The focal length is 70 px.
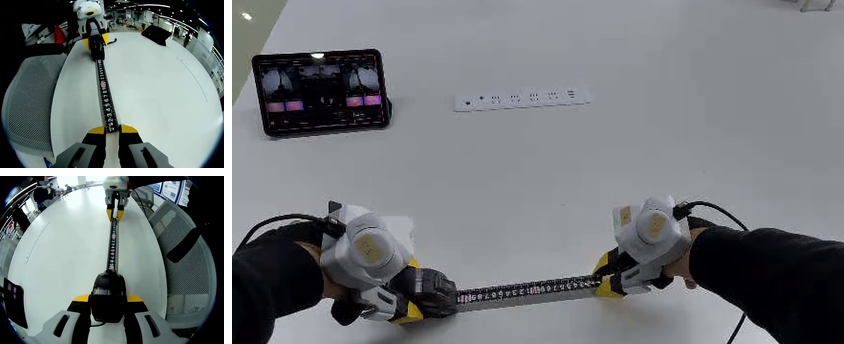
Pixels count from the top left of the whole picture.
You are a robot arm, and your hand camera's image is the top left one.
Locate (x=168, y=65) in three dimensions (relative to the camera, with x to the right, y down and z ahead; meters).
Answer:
(0.219, -0.093, 0.219)

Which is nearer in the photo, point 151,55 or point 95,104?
point 95,104

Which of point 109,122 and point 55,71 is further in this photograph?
point 55,71

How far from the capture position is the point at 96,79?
0.632ft

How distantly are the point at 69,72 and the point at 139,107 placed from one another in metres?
0.240

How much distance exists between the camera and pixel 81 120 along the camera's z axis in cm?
13.5

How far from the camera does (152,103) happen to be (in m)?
0.146

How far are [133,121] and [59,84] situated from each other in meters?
0.235

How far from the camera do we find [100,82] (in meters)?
0.178

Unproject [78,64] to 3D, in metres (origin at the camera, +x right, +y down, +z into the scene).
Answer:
(-0.125, -0.090, 0.242)

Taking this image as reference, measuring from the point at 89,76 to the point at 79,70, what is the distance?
0.053 metres

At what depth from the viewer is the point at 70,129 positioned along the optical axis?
0.123 m

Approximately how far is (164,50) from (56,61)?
1.826 ft

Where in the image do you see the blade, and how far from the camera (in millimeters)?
(105, 95), 158 millimeters

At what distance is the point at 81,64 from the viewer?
241mm

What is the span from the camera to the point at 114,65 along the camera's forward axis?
0.730ft

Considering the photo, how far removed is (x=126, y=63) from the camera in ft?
0.734
